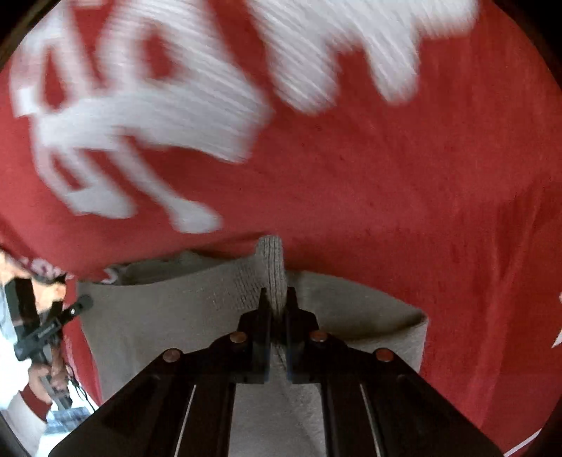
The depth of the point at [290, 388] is 10.6 cm.
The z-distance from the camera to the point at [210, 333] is 13.8 cm.
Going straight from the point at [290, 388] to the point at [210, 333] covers 6.7 cm.
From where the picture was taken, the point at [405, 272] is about 14.0 cm away.
